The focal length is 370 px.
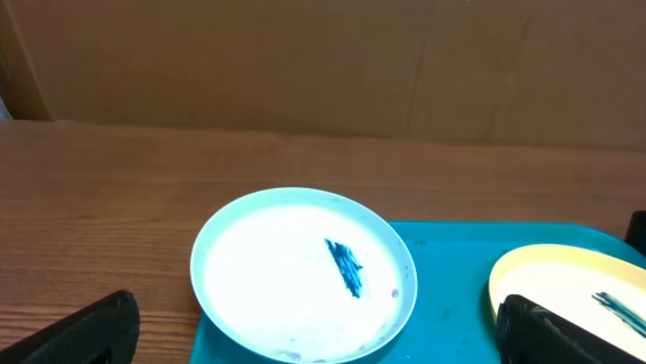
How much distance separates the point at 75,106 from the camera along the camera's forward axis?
629mm

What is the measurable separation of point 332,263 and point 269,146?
28.1 centimetres

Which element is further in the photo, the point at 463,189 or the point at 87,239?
the point at 463,189

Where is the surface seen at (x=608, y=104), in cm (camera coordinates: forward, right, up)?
(60.1, 46.6, 12.6)

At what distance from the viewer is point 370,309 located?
297 millimetres

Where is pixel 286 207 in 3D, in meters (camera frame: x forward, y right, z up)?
(0.368, -0.036, -0.025)

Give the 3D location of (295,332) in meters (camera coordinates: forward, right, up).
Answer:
(0.272, -0.020, -0.111)

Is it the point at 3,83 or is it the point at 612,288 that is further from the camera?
the point at 3,83

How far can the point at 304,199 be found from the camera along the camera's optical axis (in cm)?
37.4

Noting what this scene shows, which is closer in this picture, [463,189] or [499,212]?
[499,212]

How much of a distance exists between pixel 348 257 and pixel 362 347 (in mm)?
86

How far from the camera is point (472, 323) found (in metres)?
0.298

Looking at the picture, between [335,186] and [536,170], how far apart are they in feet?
1.018

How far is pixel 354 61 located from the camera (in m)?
0.563

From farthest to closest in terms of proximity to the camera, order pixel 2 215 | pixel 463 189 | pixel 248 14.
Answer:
pixel 248 14, pixel 463 189, pixel 2 215

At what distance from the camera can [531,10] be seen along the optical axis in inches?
20.60

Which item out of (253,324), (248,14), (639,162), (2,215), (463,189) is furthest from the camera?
(639,162)

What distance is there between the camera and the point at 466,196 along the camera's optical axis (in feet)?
1.547

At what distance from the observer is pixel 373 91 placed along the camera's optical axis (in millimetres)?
589

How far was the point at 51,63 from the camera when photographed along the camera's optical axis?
0.590 m

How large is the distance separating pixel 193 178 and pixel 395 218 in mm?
257

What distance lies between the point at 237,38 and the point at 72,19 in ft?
0.832

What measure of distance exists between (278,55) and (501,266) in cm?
42.2
